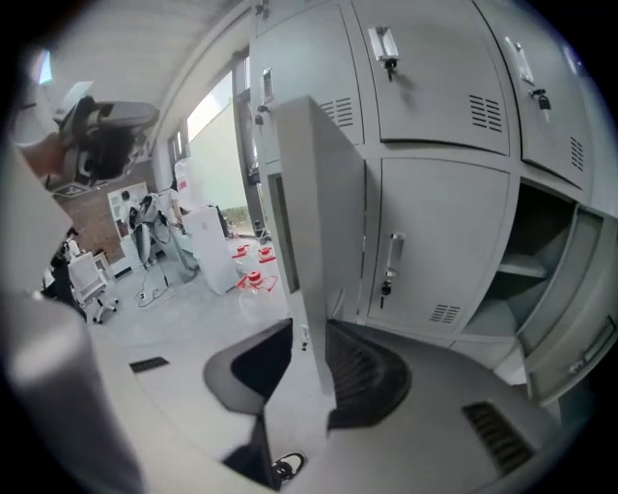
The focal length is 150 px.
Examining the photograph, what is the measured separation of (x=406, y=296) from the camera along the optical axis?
315 millimetres

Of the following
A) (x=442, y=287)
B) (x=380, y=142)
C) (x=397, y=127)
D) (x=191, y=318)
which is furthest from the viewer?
(x=191, y=318)

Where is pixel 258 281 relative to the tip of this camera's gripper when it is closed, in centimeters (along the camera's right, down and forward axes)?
(-25.7, 11.6, 59.2)

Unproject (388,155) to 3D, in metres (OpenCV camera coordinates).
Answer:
(0.142, -0.168, 0.221)

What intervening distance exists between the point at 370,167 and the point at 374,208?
0.269 ft

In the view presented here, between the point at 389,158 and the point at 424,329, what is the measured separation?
44.6 centimetres

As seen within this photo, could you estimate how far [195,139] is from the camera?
1568mm

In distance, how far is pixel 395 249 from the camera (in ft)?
0.94

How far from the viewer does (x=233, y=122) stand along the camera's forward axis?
3.819 feet

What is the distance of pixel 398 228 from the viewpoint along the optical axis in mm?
267

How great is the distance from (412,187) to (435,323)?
360 mm

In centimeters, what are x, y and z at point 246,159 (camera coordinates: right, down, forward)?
(-62.5, -86.0, 122.6)

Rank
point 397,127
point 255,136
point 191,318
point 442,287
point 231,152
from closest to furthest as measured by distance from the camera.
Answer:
1. point 397,127
2. point 442,287
3. point 255,136
4. point 191,318
5. point 231,152

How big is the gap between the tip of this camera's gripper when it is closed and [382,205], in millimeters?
257

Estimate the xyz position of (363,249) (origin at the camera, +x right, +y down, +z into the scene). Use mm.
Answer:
(121, 4, 321)

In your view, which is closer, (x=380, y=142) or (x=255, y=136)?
(x=380, y=142)

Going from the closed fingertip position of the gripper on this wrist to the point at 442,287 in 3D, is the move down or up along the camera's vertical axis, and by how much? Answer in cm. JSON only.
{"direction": "down", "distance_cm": 3.7}

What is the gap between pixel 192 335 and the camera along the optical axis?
2.921ft

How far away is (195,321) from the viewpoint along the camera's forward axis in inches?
39.97

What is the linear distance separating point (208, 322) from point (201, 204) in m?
1.04

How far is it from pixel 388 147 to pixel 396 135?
0.03 m

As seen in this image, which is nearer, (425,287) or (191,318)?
(425,287)

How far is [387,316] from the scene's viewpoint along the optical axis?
1.193 ft

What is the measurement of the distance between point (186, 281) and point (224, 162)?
1.62m

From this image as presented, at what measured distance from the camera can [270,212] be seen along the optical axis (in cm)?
41.3

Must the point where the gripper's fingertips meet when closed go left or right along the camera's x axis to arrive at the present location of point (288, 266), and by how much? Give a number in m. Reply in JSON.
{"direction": "left", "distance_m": 0.069}

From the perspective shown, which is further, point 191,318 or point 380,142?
point 191,318
